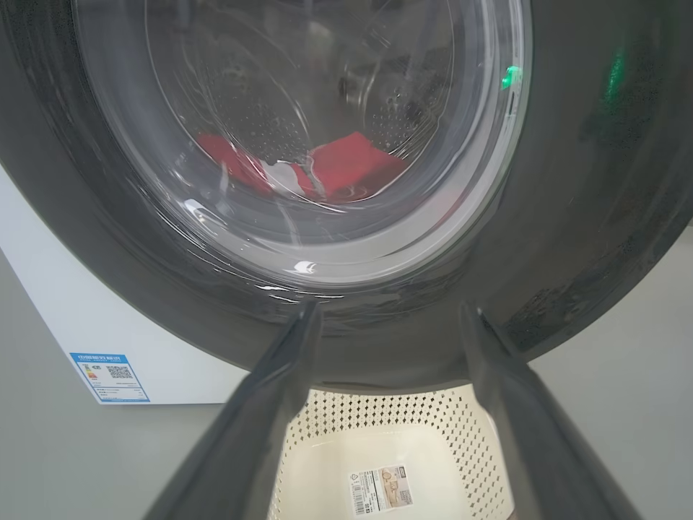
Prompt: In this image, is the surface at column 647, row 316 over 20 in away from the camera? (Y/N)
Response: Y

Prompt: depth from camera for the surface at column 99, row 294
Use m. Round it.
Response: 0.42 m

